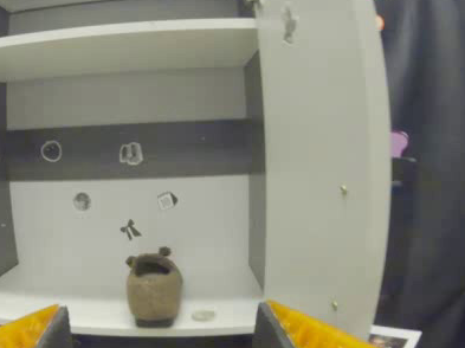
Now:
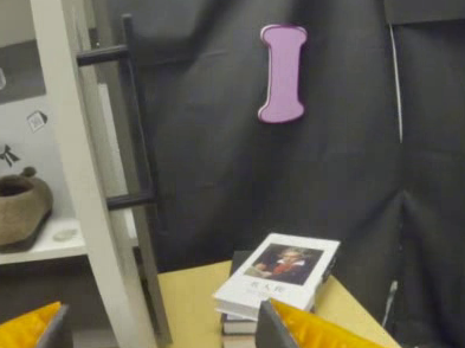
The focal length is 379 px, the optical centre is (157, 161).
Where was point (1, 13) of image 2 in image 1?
[149, 88]
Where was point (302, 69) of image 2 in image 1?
[401, 170]
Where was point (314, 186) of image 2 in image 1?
[394, 282]
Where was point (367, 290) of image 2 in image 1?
out of view
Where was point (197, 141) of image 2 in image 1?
hidden
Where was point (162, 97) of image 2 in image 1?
hidden
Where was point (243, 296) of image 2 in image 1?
out of view
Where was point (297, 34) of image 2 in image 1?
[401, 137]
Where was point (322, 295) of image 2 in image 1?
out of view
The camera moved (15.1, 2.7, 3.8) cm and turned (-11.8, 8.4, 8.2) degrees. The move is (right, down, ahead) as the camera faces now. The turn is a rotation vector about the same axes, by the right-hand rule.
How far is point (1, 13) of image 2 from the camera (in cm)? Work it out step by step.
Same point in image 1: (149, 88)
Lens distortion: too large to triangulate
Depth by eye ≈ 65.3 cm
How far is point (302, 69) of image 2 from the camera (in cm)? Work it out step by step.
Same point in image 1: (401, 170)
Lens distortion: too large to triangulate
Depth by eye ≈ 98.7 cm
